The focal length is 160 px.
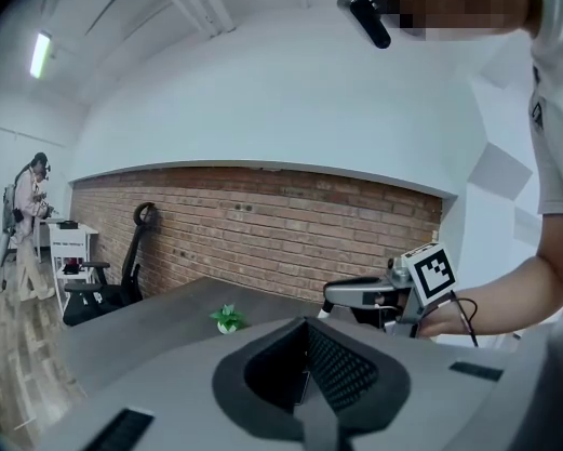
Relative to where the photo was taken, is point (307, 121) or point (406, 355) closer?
point (406, 355)

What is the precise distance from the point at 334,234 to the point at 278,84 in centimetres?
88.9

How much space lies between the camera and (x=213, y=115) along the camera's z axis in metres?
0.870

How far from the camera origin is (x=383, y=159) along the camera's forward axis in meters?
0.612

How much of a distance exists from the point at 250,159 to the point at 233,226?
1.259 ft

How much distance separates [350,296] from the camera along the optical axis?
21.3 cm

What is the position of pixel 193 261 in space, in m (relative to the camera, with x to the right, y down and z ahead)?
(-0.577, 0.226, 1.007)

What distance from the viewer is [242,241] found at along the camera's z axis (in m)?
0.918

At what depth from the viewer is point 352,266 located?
75.6cm

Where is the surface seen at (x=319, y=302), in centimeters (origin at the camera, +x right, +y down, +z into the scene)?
(19.4, 40.7, 79.0)

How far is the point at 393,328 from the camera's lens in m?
0.186

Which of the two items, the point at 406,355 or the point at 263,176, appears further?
the point at 263,176

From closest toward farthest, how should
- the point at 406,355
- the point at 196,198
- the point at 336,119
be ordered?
1. the point at 406,355
2. the point at 336,119
3. the point at 196,198

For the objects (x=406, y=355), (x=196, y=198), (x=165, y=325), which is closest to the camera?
(x=406, y=355)

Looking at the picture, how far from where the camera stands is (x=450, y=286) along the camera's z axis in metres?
0.142

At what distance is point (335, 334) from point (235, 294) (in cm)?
81.8

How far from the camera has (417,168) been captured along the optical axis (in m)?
0.568

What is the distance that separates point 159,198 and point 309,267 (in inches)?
47.69

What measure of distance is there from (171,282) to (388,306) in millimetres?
1337

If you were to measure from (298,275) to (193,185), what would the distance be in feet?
2.895

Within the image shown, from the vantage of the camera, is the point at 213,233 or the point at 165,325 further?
the point at 213,233

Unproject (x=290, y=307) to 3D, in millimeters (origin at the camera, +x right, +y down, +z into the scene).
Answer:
(35, 390, 718)

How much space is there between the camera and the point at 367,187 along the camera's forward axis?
75.3 cm
